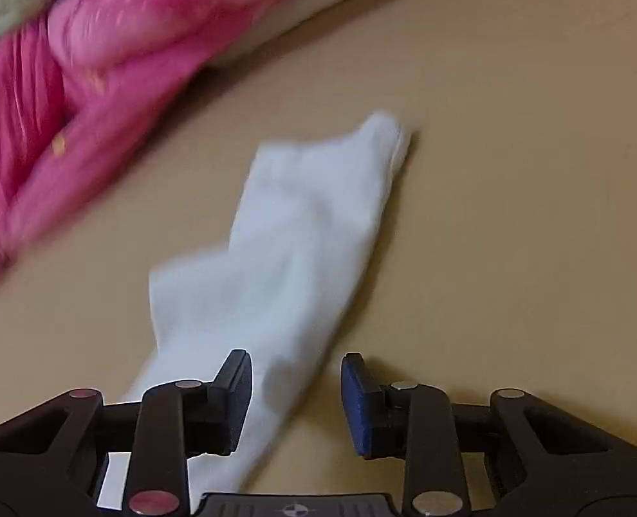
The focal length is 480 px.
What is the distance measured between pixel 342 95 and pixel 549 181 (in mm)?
166

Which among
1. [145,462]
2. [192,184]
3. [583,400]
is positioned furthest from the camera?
[192,184]

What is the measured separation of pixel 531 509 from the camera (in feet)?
0.179

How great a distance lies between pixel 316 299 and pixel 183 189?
25.4cm

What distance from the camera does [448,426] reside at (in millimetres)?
83

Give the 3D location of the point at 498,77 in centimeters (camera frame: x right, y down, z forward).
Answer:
(8.8, -8.7, 21.1)

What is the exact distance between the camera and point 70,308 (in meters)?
0.409

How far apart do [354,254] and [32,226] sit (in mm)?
628

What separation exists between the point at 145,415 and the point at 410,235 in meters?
0.135

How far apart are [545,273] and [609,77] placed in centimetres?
9.7

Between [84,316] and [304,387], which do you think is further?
[84,316]

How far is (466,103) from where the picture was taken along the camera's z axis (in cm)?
21.6

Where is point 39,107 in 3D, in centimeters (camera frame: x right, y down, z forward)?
(-43.2, -23.5, 63.4)

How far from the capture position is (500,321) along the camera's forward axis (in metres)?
0.151

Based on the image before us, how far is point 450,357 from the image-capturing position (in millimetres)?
154

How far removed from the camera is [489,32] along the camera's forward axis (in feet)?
0.767

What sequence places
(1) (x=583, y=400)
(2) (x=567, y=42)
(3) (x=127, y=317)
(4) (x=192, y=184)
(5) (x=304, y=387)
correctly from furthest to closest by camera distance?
(4) (x=192, y=184), (3) (x=127, y=317), (2) (x=567, y=42), (5) (x=304, y=387), (1) (x=583, y=400)

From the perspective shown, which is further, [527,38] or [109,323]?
[109,323]

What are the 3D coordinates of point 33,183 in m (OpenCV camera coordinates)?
(-0.407, -0.106, 0.598)

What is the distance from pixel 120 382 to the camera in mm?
281

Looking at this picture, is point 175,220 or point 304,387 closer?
point 304,387

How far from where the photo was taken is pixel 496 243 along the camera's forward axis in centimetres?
16.9

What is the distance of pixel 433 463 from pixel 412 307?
4.20 inches
